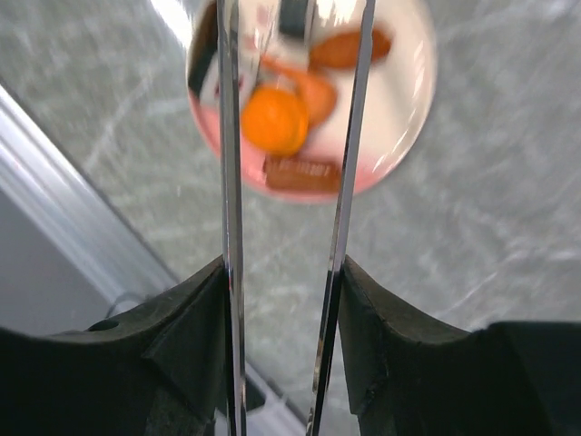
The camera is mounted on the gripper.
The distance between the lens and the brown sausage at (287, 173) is 12.8in.
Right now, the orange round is 6.7in from the gripper tips.
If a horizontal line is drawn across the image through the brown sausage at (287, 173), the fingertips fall below it.
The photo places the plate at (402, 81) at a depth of 11.6in.
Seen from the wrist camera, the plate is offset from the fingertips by 3.6in right.
